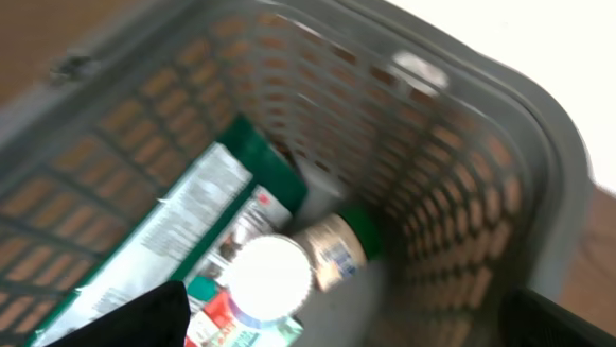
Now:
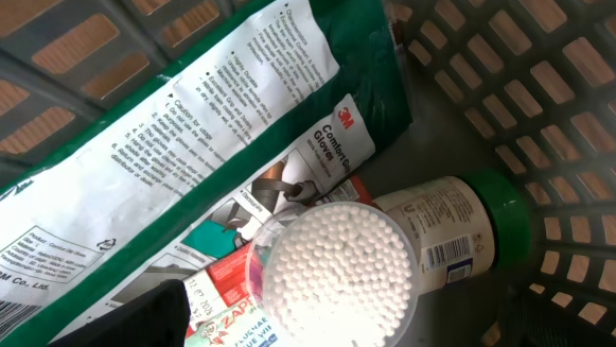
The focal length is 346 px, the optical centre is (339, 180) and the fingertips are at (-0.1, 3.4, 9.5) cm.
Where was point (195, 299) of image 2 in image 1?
[198, 327]
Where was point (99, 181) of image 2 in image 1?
[136, 259]
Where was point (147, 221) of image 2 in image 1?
[162, 278]
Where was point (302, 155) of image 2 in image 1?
[244, 226]
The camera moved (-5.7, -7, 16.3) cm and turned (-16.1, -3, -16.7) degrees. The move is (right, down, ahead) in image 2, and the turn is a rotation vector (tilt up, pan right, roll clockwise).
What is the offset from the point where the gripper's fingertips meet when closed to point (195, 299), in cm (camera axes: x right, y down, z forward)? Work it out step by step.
In image 1: (198, 327)
Lens distortion: small
Corrected for the turn = (198, 327) rotated by (16.1, 3, 16.7) degrees = (206, 182)
Parallax in y = 182 - 299 = -117 px
Pixels from centre = 182 - 180 = 2 px
Depth = (focal length * move down - pixels from centre * move ahead) / parallax = (346 * (-7) - 2 * 16.3) / (-117) = (-2422 - 32.6) / (-117) = -2454.6 / (-117) = 21.0 cm
Right of the camera: about -8.8 cm
Down from the camera: about 7.3 cm
Offset = (right, down, depth) - fingertips = (-8.8, 7.3, 21.0) - (-0.1, 3.4, 9.5) = (-8.7, 3.9, 11.5) cm
Between the fingers? no
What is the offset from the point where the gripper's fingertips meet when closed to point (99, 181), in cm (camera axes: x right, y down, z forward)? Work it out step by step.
In image 1: (136, 259)
Lens distortion: small
Corrected for the turn = (136, 259) rotated by (16.1, 3, 16.7) degrees = (160, 104)
Parallax in y = 104 - 181 = -77 px
Pixels from centre = 104 - 180 = -76 px
Depth = (focal length * move down - pixels from centre * move ahead) / parallax = (346 * (-7) - (-76) * 16.3) / (-77) = (-2422 - (-1238.8)) / (-77) = -1183.2 / (-77) = 15.4 cm
Right of the camera: about -10.9 cm
Down from the camera: about 0.1 cm
Offset = (right, down, depth) - fingertips = (-10.9, 0.1, 15.4) - (-0.1, 3.4, 9.5) = (-10.8, -3.3, 5.9) cm
Between the fingers? no
